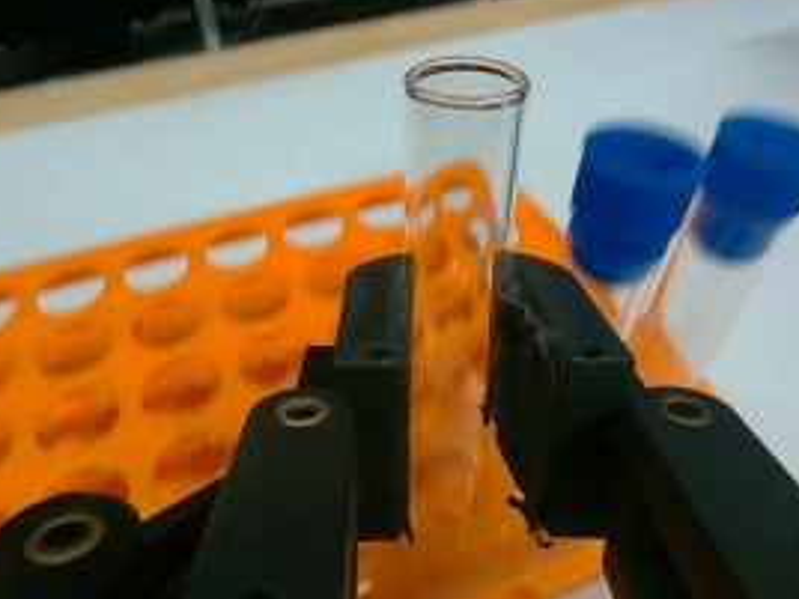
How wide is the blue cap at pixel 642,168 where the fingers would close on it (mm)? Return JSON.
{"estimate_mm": 15}
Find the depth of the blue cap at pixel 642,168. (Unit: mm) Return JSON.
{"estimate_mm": 88}
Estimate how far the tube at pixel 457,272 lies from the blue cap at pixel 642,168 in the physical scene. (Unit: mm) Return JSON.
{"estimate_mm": 31}
